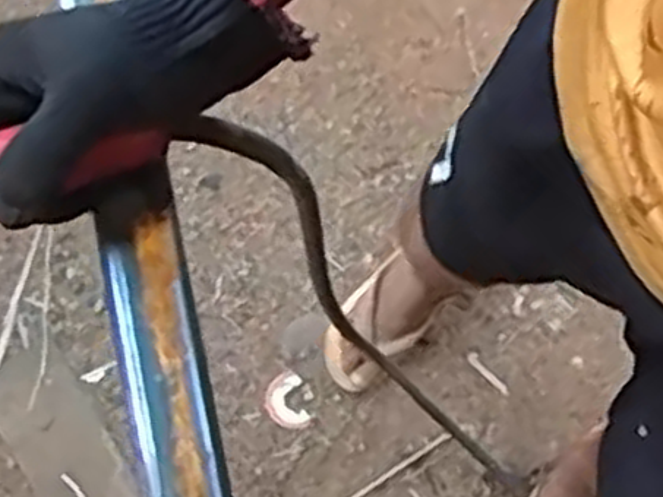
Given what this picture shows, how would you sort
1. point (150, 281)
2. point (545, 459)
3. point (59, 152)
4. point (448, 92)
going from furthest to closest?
point (448, 92) → point (545, 459) → point (150, 281) → point (59, 152)

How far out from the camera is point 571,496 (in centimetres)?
127.2

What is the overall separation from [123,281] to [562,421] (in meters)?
0.963

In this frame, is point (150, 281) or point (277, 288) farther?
point (277, 288)

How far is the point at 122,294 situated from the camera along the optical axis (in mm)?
504

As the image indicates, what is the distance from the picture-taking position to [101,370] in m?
1.364

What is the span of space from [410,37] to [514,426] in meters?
0.565

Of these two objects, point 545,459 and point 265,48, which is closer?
point 265,48

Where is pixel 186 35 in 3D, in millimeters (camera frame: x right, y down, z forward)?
(-62, -90, 450)

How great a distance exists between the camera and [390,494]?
4.366 ft

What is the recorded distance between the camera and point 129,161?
48.1cm

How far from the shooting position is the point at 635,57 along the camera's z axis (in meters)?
0.432

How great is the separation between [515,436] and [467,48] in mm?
551

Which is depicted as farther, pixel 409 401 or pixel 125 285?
pixel 409 401

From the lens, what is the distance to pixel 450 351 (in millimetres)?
1390

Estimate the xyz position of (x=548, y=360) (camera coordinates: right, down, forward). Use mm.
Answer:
(283, 147, 1390)

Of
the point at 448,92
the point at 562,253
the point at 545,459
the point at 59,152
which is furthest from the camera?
the point at 448,92

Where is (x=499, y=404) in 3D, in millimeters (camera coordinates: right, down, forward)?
(219, 203, 1373)

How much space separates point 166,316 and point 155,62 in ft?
0.399

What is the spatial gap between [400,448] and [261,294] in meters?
0.273

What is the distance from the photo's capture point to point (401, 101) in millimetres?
1508

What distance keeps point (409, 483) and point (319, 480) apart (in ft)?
0.375

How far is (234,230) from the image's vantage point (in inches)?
56.20
